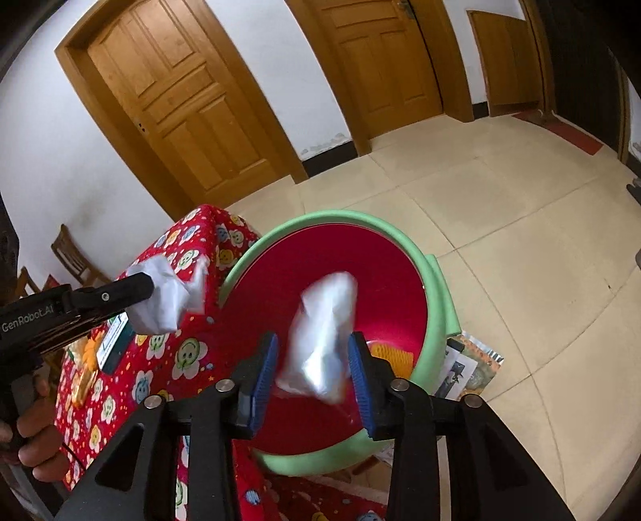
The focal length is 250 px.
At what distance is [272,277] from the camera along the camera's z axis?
305mm

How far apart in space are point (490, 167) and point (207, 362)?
138.4cm

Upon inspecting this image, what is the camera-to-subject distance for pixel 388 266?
0.801 ft

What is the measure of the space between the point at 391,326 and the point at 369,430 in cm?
29.8

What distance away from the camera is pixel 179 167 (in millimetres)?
1470

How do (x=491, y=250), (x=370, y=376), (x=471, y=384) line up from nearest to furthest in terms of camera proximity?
1. (x=370, y=376)
2. (x=471, y=384)
3. (x=491, y=250)

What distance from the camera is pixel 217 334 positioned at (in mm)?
189

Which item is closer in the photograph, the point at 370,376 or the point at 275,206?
the point at 370,376

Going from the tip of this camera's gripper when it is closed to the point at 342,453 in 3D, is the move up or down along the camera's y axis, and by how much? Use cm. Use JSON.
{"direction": "down", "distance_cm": 6.4}

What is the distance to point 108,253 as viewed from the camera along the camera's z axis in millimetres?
1563

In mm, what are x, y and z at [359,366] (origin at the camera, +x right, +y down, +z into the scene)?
(17, 36, 92)

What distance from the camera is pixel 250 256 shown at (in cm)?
28.3

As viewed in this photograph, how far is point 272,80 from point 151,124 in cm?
89.8

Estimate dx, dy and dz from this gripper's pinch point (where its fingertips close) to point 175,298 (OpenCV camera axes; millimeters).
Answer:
(-93, -21, 15)

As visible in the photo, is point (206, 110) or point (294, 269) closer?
point (294, 269)

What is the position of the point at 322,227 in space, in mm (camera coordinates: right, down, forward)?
(8, -50, 263)

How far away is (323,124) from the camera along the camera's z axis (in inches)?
50.21

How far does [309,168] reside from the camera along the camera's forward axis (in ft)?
4.82

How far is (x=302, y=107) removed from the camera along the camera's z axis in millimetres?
1181

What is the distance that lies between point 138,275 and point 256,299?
0.18 meters

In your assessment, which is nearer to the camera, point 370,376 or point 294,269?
point 370,376

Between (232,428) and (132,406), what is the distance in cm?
19.5

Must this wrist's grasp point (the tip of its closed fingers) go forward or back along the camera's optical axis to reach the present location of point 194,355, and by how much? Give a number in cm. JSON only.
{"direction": "forward", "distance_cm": 4.1}

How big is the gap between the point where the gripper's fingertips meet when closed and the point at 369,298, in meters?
0.20

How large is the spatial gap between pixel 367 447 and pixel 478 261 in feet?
2.62

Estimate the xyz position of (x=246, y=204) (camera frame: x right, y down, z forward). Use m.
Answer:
(-0.481, -0.484, 1.643)

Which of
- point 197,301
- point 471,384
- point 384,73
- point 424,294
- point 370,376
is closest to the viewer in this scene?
point 370,376
